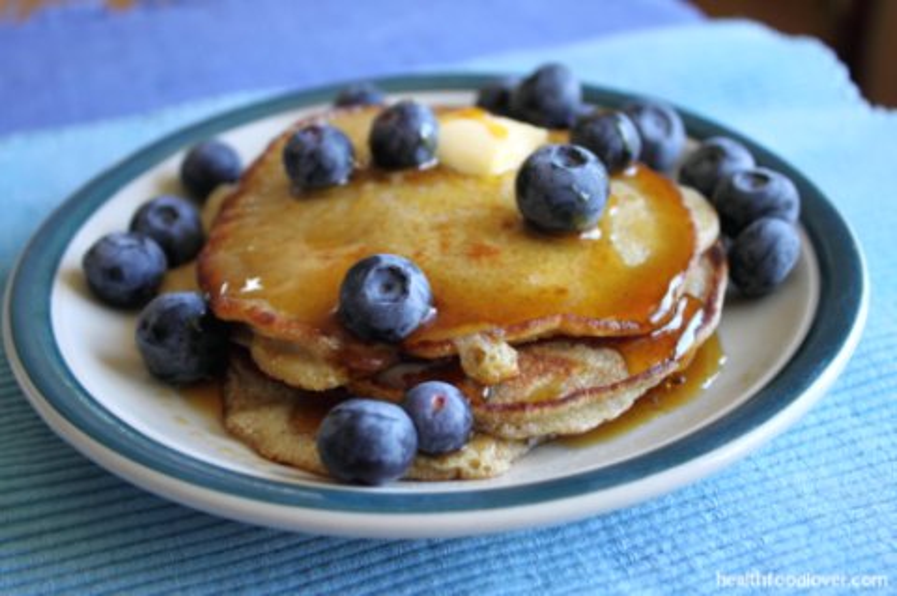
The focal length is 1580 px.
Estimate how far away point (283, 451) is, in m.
0.28
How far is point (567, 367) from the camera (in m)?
0.28
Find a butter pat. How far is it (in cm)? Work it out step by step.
Location: (484, 142)
Edge pixels: (440, 141), (544, 142)
Apparent size = √((544 − 440)² + (142 − 141)²) = 104 px
Physical size ≈ 2.2 cm
Distance = focal length × physical size / apparent size = 1580 × 2.2 / 104 = 33.4 cm
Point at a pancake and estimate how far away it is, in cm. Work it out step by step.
Location: (456, 255)
Edge pixels: (199, 269), (696, 258)
Apparent size = √((696 − 199)² + (269 − 258)²) = 497 px
Physical size ≈ 9.5 cm
Distance = focal length × physical size / apparent size = 1580 × 9.5 / 497 = 30.2 cm
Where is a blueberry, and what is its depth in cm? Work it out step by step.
Location: (367, 441)
Edge pixels: (318, 439), (415, 443)
Apparent size = √((415 − 318)² + (443 − 439)²) = 97 px
Physical size ≈ 1.6 cm
Distance = focal length × physical size / apparent size = 1580 × 1.6 / 97 = 26.1 cm
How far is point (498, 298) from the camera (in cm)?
28.8
